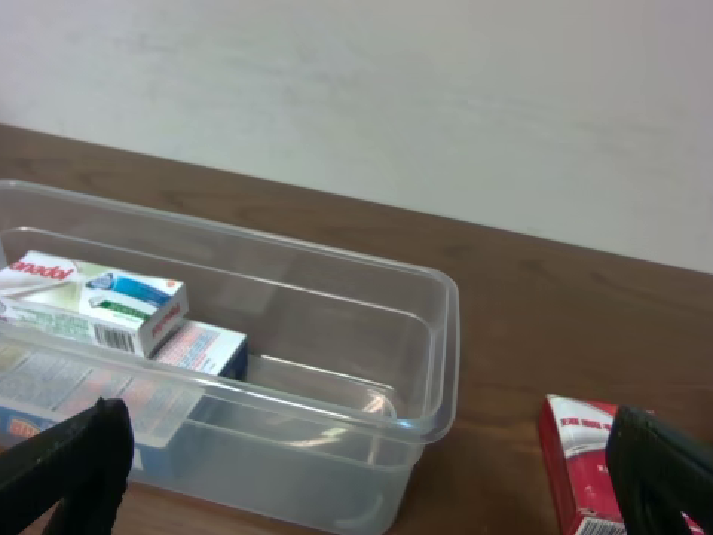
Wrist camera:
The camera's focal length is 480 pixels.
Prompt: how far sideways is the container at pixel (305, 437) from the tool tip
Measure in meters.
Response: 0.029 to the left

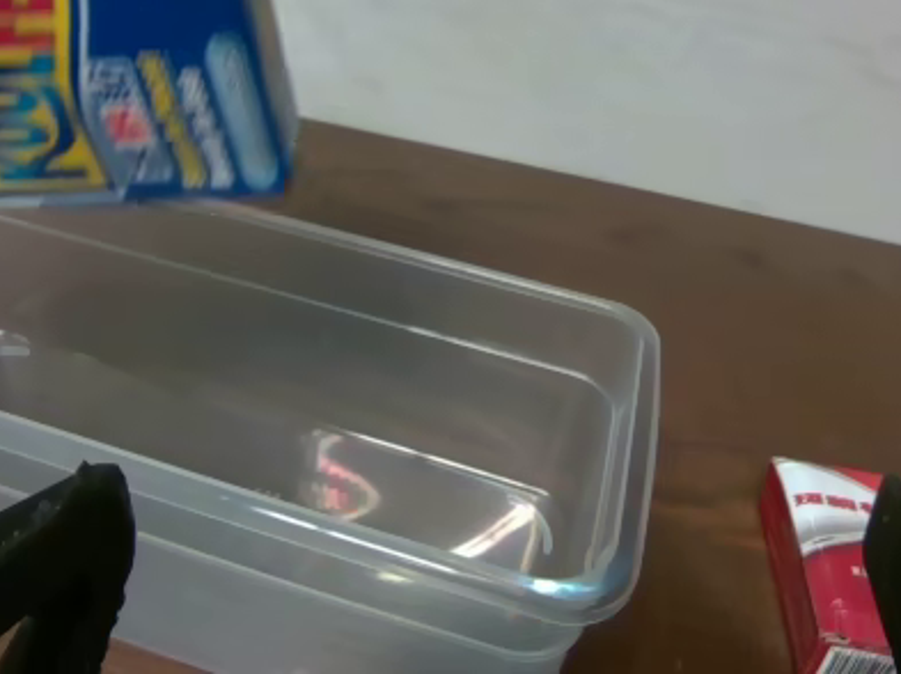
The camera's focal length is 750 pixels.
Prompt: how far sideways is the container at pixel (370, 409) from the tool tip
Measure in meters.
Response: 0.061 to the left

